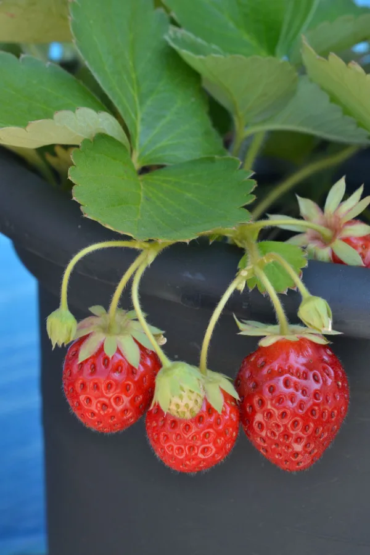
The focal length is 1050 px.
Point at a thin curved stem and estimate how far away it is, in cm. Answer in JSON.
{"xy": [301, 177], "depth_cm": 35.4}
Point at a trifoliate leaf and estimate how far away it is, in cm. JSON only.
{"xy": [158, 193], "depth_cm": 28.9}
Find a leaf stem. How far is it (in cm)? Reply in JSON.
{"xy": [141, 314], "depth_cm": 26.2}
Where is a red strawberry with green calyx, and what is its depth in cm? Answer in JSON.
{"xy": [291, 396], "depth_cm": 26.7}
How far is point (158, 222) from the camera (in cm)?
27.4
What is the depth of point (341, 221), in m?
0.30
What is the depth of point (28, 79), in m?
0.31
